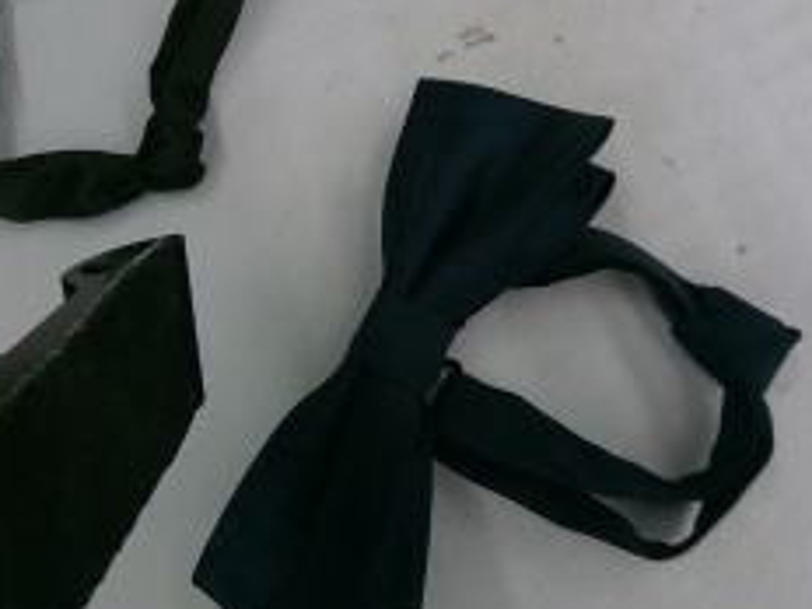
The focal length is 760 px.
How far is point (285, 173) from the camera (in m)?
0.184
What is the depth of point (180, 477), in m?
0.163
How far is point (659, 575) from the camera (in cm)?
15.9
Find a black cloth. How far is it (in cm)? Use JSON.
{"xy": [309, 568], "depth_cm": 14.1}
